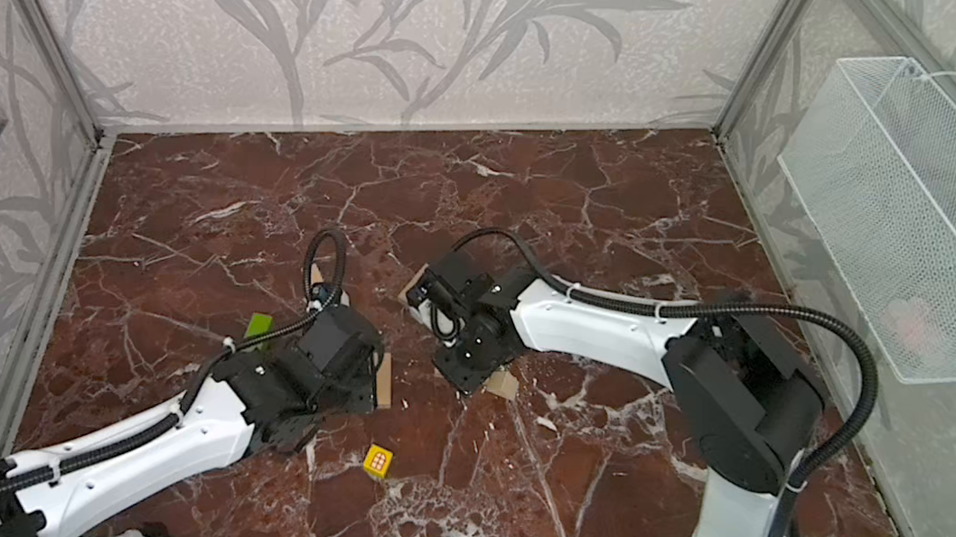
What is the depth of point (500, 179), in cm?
117.5
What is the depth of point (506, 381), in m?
0.92
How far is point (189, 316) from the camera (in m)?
1.00
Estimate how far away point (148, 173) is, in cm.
117.7
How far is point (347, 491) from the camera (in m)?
0.84
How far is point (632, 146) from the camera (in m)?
1.23
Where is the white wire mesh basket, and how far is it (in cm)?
(950, 260), 64.6 cm
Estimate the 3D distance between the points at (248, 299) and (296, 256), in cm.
10.2
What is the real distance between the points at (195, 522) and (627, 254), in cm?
74.2
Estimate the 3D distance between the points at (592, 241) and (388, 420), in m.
0.45
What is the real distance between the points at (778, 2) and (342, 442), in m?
0.96
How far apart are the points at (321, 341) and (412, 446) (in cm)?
32.3
